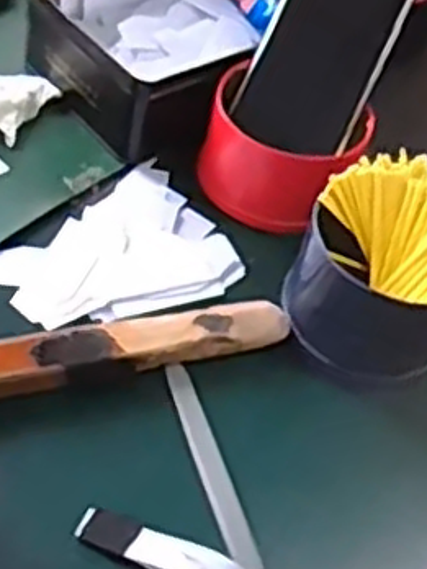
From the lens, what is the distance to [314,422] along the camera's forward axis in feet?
1.893

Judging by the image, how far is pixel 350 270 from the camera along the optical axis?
0.569 meters

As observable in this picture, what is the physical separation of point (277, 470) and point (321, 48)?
275mm

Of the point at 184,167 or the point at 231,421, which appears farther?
the point at 184,167

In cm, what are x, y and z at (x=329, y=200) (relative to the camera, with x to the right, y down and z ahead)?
(6.5, -4.8, 56.2)

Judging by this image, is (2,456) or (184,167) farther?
(184,167)

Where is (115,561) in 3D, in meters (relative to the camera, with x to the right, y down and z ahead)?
(-0.049, 0.137, 0.484)

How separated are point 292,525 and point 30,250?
0.733 feet

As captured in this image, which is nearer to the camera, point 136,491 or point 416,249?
point 136,491

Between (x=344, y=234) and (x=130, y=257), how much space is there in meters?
0.130

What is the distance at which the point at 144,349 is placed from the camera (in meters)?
0.542

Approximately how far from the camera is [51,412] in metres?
0.517

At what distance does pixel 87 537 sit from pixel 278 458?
123 mm

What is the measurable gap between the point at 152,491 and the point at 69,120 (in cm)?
28.9

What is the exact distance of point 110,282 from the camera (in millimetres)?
588

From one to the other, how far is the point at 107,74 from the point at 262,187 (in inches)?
5.08

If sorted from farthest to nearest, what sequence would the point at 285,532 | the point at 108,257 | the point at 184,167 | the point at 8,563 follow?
the point at 184,167
the point at 108,257
the point at 285,532
the point at 8,563

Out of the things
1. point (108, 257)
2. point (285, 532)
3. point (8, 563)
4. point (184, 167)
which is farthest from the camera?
point (184, 167)

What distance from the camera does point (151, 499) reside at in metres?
0.504

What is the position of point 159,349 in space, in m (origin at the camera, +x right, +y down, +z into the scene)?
(-0.030, 0.036, 0.546)

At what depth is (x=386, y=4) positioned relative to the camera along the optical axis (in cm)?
63.9

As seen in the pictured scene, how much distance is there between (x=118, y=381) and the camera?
0.537 m

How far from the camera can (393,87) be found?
0.781 meters
